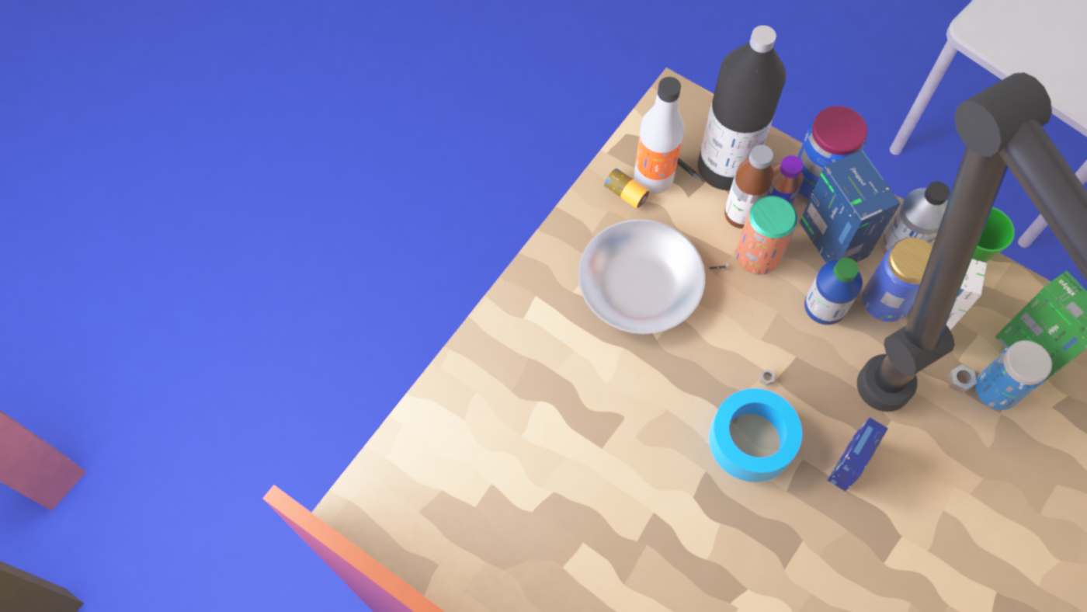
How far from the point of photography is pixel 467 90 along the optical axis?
277.6 centimetres

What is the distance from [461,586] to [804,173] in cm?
76.1

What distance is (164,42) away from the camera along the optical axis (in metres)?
2.842

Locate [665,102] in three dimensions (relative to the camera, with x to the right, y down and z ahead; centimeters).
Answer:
(16.3, -27.1, 143.2)

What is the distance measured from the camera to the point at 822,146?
1.495 m

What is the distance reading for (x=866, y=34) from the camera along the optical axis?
9.341 feet

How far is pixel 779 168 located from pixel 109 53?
2.020m

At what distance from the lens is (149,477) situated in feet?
7.732

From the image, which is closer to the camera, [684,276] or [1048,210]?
[1048,210]

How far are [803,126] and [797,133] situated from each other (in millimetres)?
28

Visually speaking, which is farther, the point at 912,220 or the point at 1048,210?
the point at 912,220

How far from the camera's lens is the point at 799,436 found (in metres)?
1.412

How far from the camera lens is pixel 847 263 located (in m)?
1.433

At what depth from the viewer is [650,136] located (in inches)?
58.75

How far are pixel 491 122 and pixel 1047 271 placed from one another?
140.0cm

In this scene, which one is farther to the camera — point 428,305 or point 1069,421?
point 428,305

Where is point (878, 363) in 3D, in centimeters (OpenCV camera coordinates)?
(45.8, 7.8, 146.8)
